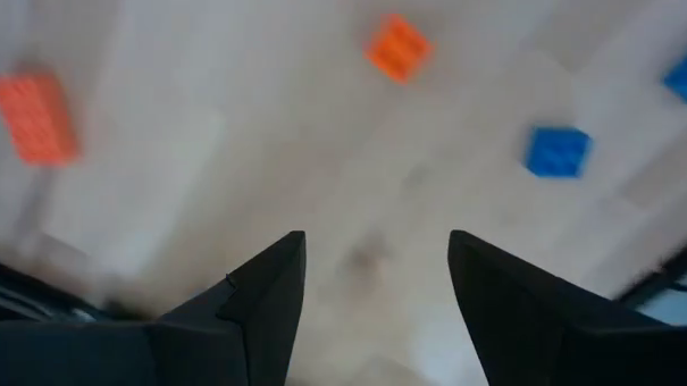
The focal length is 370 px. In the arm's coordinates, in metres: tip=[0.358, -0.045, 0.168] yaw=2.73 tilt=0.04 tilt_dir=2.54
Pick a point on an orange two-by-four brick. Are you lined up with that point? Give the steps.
Orange two-by-four brick: at (28, 97)
Where the gripper would land: (343, 129)
Gap right in the image ≈ -0.217 m
Gap up in the image ≈ 0.027 m
Image right, in the arm's axes = (cos(yaw), sin(yaw)) = (cos(2.73), sin(2.73)) = (-0.916, 0.400)
Image up, in the arm's axes = (-sin(yaw), cos(yaw)) = (-0.400, -0.916)
Move = gap right × image right + gap up × image up = -0.217 × (-0.916, 0.400) + 0.027 × (-0.400, -0.916) = (0.188, -0.112) m
Goal = tip + move = (0.358, -0.045) + (0.188, -0.112) = (0.546, -0.157) m
Distance to move = √(0.188² + (-0.112)²) = 0.219 m
Lined up (within 0.02 m)? 0.219 ≥ 0.02, so no
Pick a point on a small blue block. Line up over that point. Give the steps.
Small blue block: at (558, 151)
Where the gripper would land: (343, 129)
Gap right in the image ≈ 0.149 m
Gap up in the image ≈ -0.012 m
Image right, in the arm's axes = (cos(yaw), sin(yaw)) = (cos(2.73), sin(2.73)) = (-0.916, 0.400)
Image up, in the arm's axes = (-sin(yaw), cos(yaw)) = (-0.400, -0.916)
Move = gap right × image right + gap up × image up = 0.149 × (-0.916, 0.400) + (-0.012) × (-0.400, -0.916) = (-0.132, 0.071) m
Goal = tip + move = (0.358, -0.045) + (-0.132, 0.071) = (0.226, 0.026) m
Distance to move = √((-0.132)² + 0.071²) = 0.150 m
Already lined up (within 0.02 m)? 0.150 ≥ 0.02, so no
